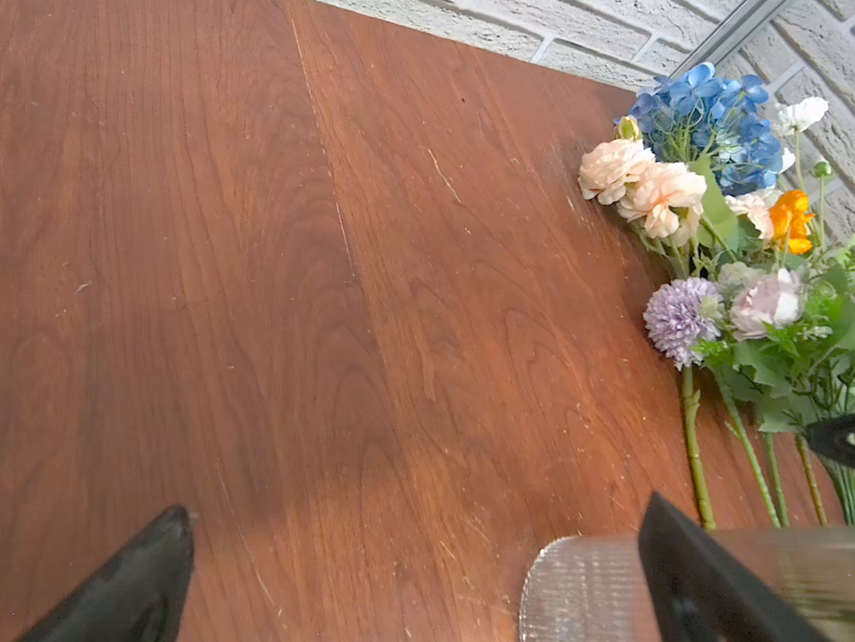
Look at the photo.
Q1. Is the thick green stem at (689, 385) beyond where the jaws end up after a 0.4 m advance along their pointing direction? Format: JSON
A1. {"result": false}

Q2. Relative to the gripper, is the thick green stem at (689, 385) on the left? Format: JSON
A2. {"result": false}

